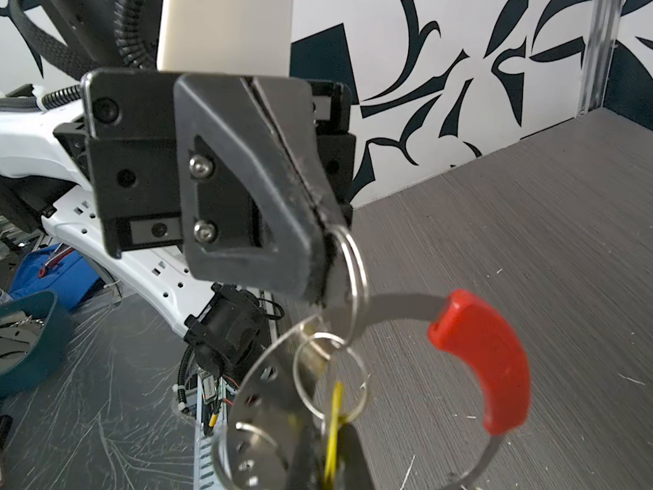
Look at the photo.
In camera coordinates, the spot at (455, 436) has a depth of 433 mm.
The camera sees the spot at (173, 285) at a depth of 441 mm.
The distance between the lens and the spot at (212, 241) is 133 mm.
